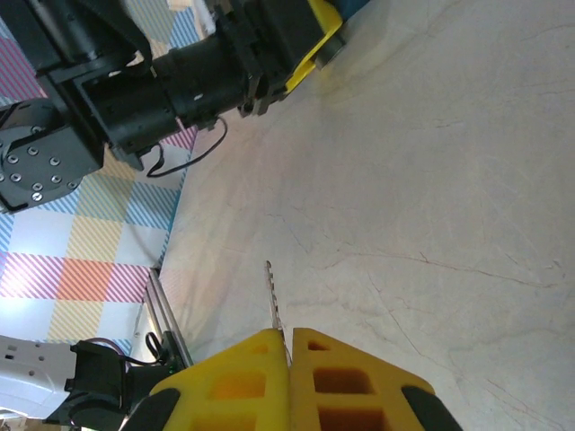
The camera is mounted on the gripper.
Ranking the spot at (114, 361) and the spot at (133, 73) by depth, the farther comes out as the spot at (114, 361).
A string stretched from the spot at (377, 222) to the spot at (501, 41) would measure 122 millimetres.
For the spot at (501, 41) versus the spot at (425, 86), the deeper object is the spot at (425, 86).
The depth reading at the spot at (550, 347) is 145 millimetres.
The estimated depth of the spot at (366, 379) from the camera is 69 millimetres.
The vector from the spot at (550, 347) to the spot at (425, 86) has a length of 159 millimetres.
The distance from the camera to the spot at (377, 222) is 237 millimetres.
